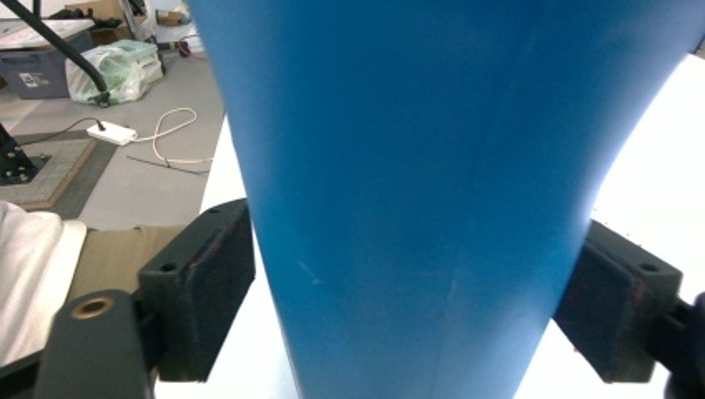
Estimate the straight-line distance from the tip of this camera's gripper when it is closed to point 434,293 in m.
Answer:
0.057

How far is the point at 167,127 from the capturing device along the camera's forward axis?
1.684 meters

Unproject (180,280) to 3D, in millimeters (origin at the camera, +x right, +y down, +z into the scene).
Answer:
(-30, 14, 64)

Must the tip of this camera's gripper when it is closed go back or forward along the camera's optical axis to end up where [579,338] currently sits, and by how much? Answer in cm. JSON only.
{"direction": "back", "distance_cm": 3.6}

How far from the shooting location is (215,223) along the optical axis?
8.6 cm

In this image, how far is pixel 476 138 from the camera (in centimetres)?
4.2

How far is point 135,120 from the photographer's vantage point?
1741 millimetres

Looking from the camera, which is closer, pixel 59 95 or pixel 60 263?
pixel 60 263

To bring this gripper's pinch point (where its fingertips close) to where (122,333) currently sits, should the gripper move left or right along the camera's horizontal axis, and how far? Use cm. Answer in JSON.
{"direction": "left", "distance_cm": 4.4}

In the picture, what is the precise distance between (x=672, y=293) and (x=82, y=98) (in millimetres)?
2338

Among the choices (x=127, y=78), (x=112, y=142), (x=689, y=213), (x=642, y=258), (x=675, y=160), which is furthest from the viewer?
(x=127, y=78)

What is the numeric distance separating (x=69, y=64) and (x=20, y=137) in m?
0.458

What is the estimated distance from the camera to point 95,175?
139.4 centimetres

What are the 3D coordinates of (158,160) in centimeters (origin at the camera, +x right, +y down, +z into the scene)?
(-79.3, -15.7, 148.0)

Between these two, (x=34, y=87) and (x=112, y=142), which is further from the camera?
(x=34, y=87)

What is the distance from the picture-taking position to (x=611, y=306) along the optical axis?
6.8cm

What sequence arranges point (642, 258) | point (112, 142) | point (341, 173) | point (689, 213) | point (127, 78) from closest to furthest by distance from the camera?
point (341, 173)
point (642, 258)
point (689, 213)
point (112, 142)
point (127, 78)

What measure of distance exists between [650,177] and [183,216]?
4.092 feet

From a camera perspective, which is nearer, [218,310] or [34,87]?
[218,310]

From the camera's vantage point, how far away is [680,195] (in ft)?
0.772

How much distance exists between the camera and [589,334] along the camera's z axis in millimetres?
74

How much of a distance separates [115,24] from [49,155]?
1175mm

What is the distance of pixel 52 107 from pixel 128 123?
1.642 feet

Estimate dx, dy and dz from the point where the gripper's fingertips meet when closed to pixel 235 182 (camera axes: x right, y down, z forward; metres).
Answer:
(-0.091, -0.018, 0.142)

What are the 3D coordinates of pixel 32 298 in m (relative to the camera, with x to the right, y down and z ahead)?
(-0.226, 0.071, 0.254)

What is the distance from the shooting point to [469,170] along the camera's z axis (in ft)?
0.145

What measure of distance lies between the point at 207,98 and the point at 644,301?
6.883 ft
